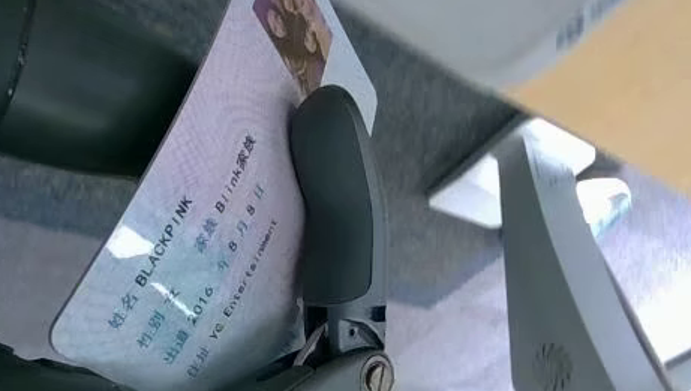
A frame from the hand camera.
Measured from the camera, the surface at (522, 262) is 133 cm away.
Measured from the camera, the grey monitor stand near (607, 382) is 113 cm away.
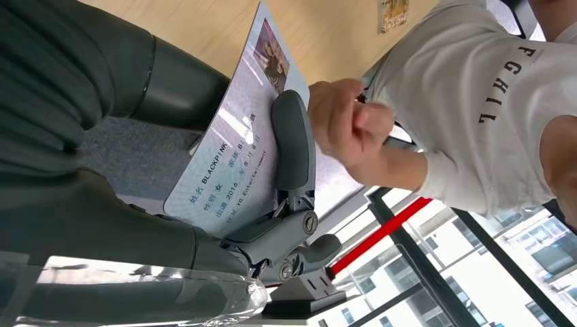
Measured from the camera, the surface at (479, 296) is 283 cm away.
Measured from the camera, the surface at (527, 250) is 278 cm away.
